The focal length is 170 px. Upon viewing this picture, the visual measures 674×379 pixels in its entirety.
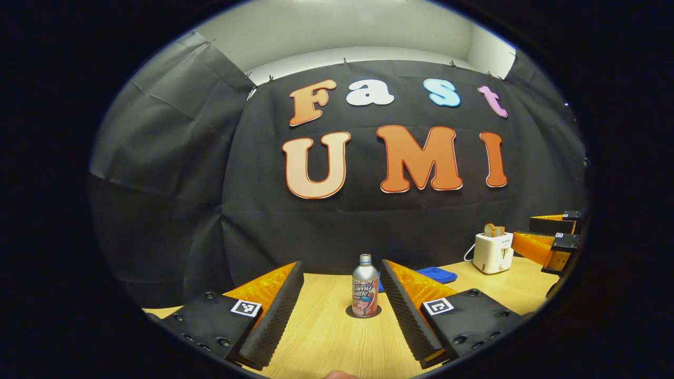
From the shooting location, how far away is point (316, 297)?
0.451 meters

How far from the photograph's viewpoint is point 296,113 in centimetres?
77.6

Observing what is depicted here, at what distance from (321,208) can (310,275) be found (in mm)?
346

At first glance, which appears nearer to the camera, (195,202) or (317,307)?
(317,307)

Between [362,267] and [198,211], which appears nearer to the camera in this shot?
[362,267]

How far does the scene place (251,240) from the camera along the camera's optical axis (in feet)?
2.342

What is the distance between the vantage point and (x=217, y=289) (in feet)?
1.792

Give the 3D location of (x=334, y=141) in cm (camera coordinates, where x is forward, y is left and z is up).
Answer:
(71.5, 0.8, 26.5)

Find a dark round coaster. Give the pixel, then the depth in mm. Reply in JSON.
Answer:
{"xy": [363, 313], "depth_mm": 312}

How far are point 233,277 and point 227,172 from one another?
65.1 cm

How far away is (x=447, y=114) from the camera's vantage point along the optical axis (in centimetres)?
63.2

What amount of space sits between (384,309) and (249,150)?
0.967 m

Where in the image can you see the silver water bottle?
(365, 287)

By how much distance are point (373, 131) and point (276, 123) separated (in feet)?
1.678

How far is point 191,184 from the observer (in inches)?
21.90

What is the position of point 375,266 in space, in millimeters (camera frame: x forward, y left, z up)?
(643, -166, -349)

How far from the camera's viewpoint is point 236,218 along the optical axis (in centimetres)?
73.0

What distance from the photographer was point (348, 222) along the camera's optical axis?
2.207 feet

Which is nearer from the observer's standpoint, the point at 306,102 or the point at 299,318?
the point at 299,318
